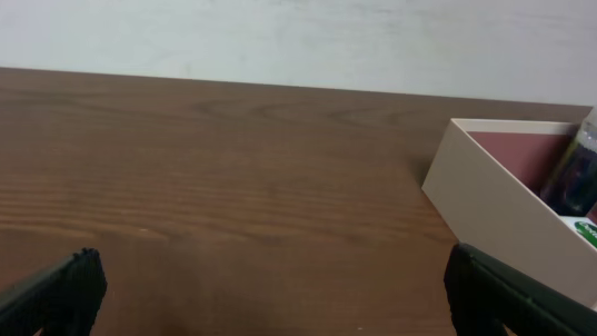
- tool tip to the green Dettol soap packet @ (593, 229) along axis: 19 cm.
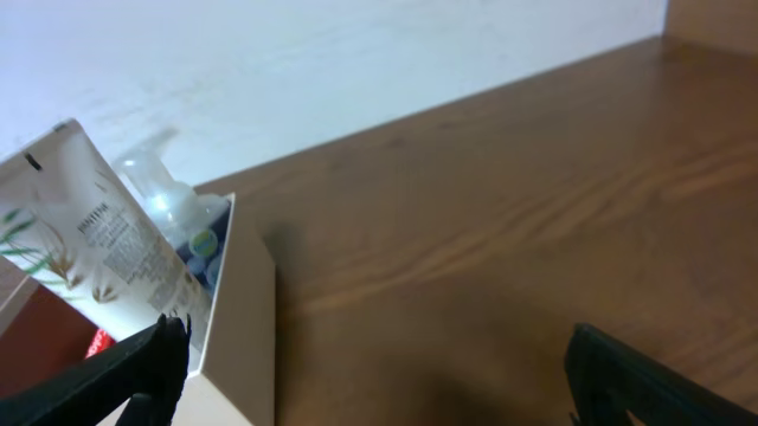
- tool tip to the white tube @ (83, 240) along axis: 9 cm.
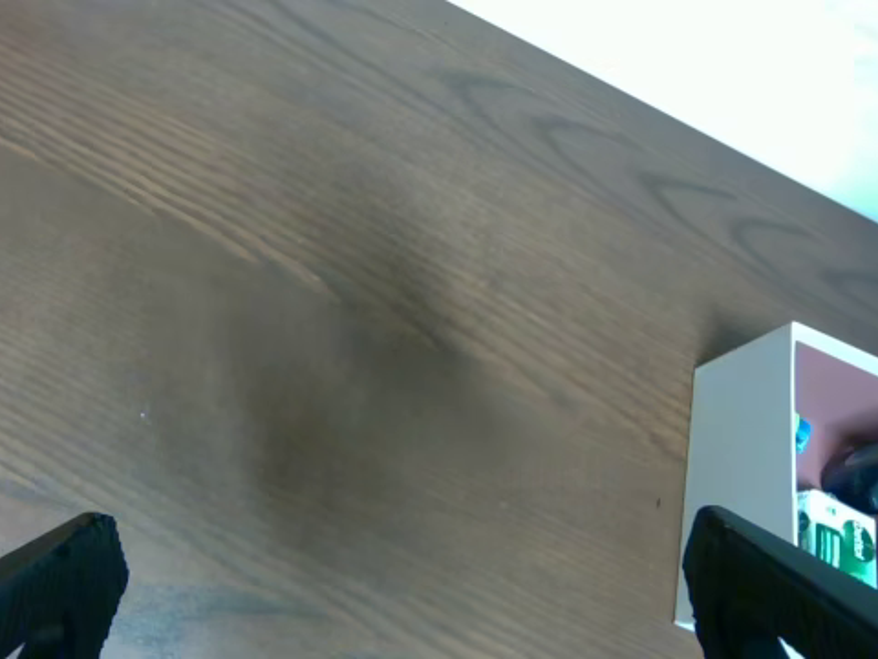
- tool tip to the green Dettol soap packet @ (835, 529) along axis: 23 cm.
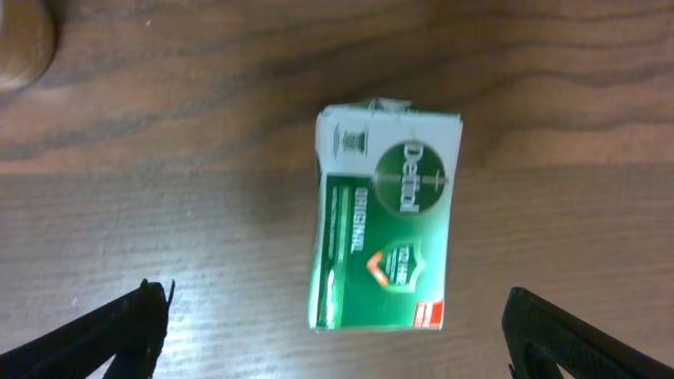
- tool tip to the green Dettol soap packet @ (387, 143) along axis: 5 cm.
